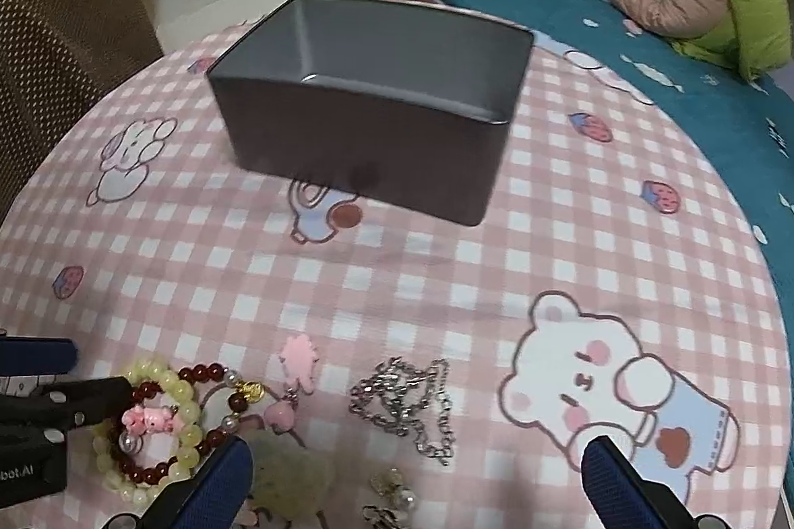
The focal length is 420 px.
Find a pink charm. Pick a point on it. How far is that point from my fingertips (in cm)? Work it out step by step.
Where the fingertips would meet: at (419, 439), depth ≈ 12.9 cm
Pink charm: at (298, 360), depth ≈ 17.3 cm
Forward = object depth − fingertip depth = 17.3 − 12.9 = 4.4 cm
Right of the fingertips ≈ -5.1 cm
Down from the fingertips ≈ -2.1 cm
Distance = √(forward² + right² + down²) = √(4.4² + (-5.1)² + (-2.1)²) = 7.1 cm
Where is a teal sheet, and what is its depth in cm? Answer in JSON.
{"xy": [753, 155], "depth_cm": 67.9}
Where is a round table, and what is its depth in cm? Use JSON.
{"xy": [552, 302], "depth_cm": 19.0}
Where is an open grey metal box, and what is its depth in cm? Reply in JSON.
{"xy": [377, 101], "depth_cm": 14.6}
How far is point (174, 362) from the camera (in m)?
0.170
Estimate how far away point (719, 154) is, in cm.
65.7
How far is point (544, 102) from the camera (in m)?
0.247
